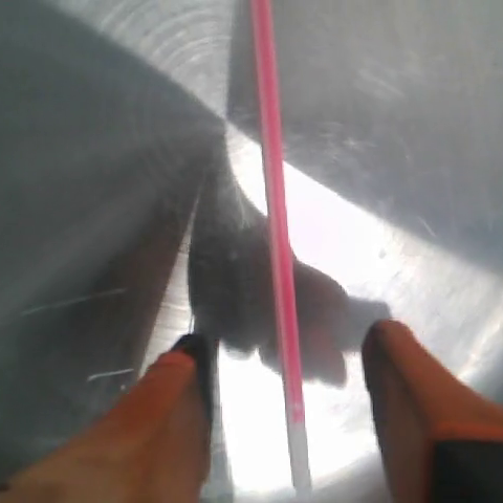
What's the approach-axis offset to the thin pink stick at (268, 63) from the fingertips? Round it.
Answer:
0.05 m
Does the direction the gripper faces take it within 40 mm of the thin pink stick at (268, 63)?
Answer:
no
